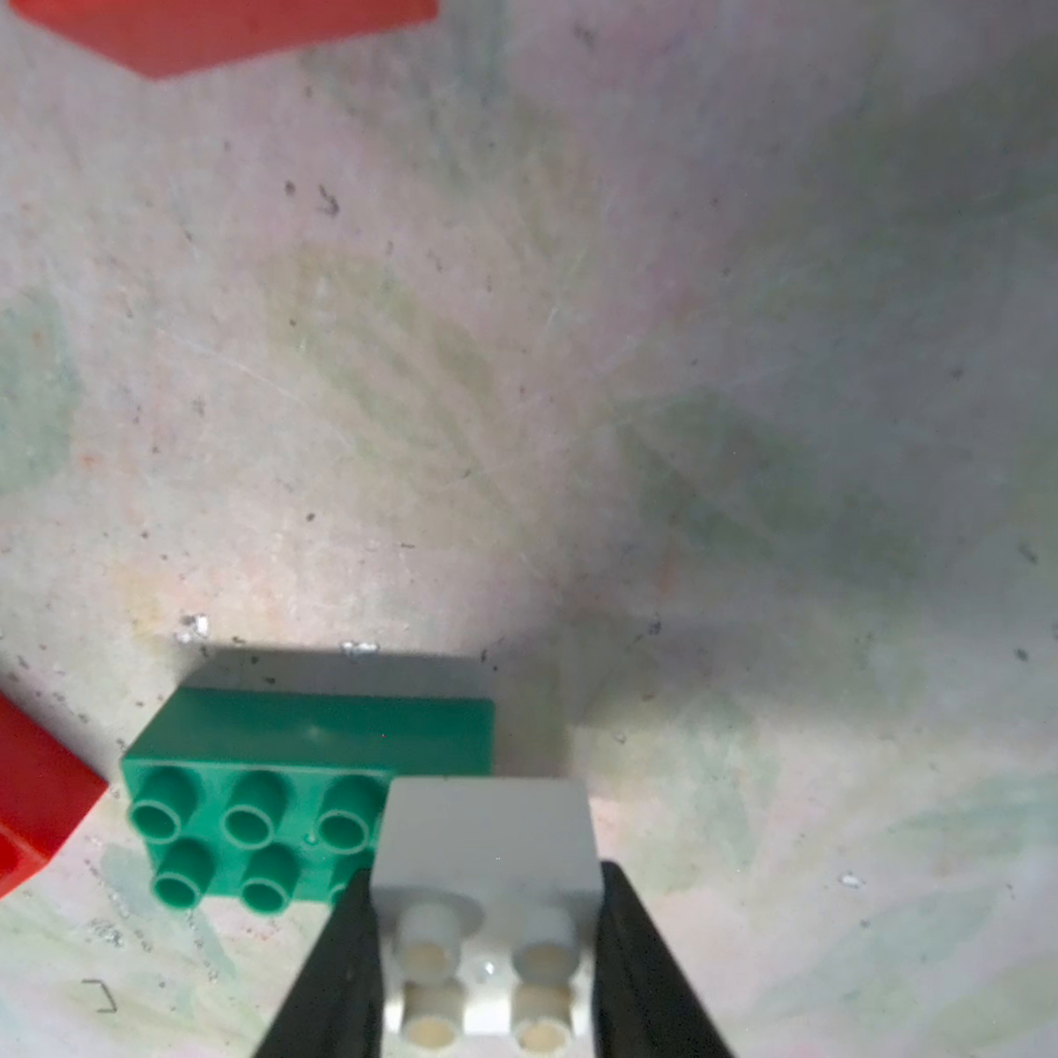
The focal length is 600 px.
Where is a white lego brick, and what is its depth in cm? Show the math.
Position in the image: (485, 875)
Endpoints: (375, 911), (596, 918)
Apparent span = sqrt((596 - 375)^2 + (918 - 911)^2) = 221 px
True span ≈ 3.0 cm
Depth = focal length * true span / apparent span = 600 * 3.0 / 221 = 8.1 cm
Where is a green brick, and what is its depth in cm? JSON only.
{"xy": [256, 777], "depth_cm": 9.9}
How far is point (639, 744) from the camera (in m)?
0.115
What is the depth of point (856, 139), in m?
0.075
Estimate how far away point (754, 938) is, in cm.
13.4
